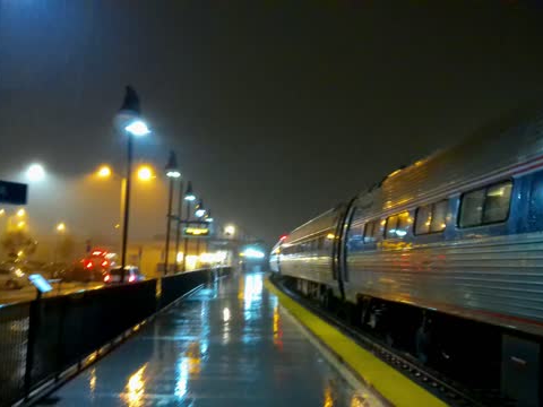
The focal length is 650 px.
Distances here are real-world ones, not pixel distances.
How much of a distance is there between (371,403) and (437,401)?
79 cm

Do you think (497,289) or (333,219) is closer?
(497,289)

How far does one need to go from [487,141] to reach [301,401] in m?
4.15

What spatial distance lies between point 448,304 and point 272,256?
5035 centimetres

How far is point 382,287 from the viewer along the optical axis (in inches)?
527

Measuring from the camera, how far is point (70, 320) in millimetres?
9665

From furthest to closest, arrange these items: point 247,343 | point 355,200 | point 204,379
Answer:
1. point 355,200
2. point 247,343
3. point 204,379

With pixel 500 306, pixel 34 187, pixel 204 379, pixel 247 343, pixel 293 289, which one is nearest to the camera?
pixel 500 306

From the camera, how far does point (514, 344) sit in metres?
7.50

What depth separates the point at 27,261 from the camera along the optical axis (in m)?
55.9

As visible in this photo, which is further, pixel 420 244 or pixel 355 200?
pixel 355 200

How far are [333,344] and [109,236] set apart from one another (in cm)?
5028

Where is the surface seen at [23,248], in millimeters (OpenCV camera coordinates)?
(-21420, 3856, 56060)

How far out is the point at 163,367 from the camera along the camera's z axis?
10155mm

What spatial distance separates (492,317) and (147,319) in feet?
36.7

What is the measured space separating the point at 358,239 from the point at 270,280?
37.1 meters

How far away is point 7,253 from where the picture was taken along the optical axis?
197ft

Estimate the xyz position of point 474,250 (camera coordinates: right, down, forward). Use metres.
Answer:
(2.61, 0.60, 8.42)

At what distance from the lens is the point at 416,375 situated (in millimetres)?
10580

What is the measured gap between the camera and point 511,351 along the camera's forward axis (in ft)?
24.7

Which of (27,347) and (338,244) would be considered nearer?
(27,347)

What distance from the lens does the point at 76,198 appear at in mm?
54582

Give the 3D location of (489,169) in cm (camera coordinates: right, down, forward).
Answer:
(279, -44, 840)
